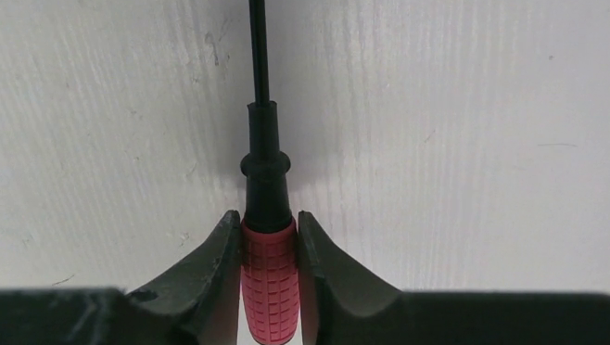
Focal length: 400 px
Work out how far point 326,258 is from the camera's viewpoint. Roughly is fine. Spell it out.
Ten centimetres.
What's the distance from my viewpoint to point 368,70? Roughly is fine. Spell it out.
Fourteen centimetres.
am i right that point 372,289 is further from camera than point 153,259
No.
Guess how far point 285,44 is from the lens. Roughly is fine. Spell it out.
Fourteen centimetres.
